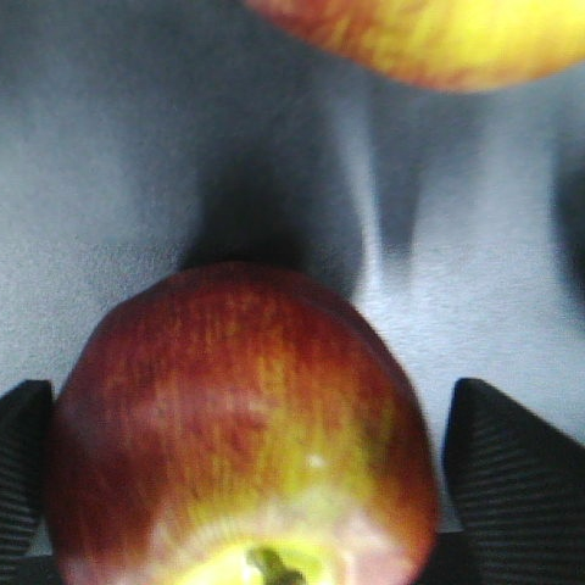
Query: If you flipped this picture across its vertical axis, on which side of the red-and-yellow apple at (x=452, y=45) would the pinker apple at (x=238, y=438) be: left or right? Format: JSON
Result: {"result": "right"}
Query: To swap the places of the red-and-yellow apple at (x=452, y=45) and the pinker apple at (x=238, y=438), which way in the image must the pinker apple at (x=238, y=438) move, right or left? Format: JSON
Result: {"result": "right"}
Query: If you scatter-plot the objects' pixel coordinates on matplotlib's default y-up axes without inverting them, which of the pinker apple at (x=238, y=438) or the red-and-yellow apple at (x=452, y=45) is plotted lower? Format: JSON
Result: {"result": "the red-and-yellow apple"}
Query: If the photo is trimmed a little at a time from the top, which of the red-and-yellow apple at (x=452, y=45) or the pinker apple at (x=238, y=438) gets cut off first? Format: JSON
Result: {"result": "the red-and-yellow apple"}
